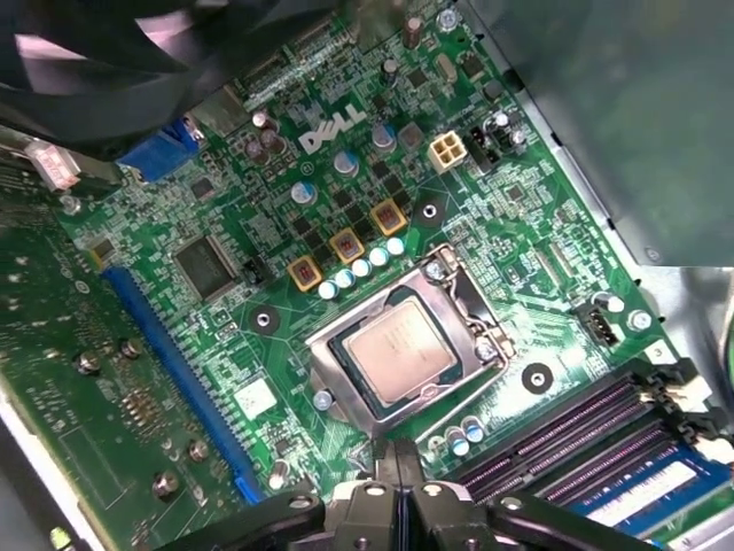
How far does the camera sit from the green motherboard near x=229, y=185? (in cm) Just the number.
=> 17.3
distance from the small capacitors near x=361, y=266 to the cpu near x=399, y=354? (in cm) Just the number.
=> 3.5
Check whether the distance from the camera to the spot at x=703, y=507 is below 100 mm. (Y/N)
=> N
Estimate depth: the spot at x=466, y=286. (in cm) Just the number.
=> 16.9
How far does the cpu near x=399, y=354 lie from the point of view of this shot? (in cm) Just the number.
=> 16.7
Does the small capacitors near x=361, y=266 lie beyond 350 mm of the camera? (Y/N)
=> N
